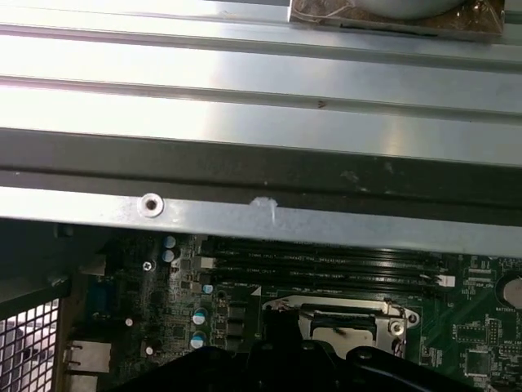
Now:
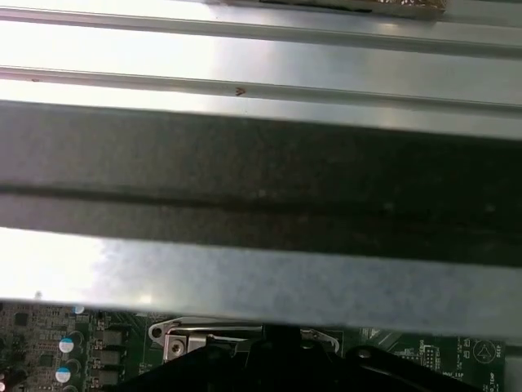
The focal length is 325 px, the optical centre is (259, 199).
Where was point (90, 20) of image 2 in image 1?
[195, 41]
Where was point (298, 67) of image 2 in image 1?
[375, 84]
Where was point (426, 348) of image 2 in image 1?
[491, 321]
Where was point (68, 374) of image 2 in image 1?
[201, 341]
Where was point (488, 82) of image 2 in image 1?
out of view
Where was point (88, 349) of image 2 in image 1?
[212, 322]
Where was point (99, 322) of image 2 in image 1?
[221, 300]
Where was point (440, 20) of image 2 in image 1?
[497, 43]
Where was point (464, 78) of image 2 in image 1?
[517, 94]
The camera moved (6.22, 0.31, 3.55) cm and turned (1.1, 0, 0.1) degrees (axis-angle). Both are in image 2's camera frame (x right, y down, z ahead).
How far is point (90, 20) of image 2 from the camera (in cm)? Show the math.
Same point in image 1: (195, 41)
Lens distortion: small
Corrected for the turn = (195, 41) rotated by (-1.1, 0, -0.1) degrees = (195, 49)
Disparity in x = 195 - 90 = 105 px
Pixels from centre = 195 - 259 = -64 px
Depth = (focal length * move right - pixels from centre * move ahead) / disparity = (325 * 6.22 - (-64) * 3.55) / 105 = (2021.5 - (-227.2)) / 105 = 2248.7 / 105 = 21.4 cm
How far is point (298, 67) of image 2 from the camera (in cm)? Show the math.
Same point in image 1: (375, 84)
Lens distortion: small
Corrected for the turn = (375, 84) rotated by (-1.1, 0, -0.1) degrees = (374, 91)
Disparity in x = 374 - 298 = 76 px
Pixels from centre = 374 - 259 = 115 px
Depth = (focal length * move right - pixels from centre * move ahead) / disparity = (325 * 6.22 - 115 * 3.55) / 76 = (2021.5 - 408.25) / 76 = 1613.25 / 76 = 21.2 cm
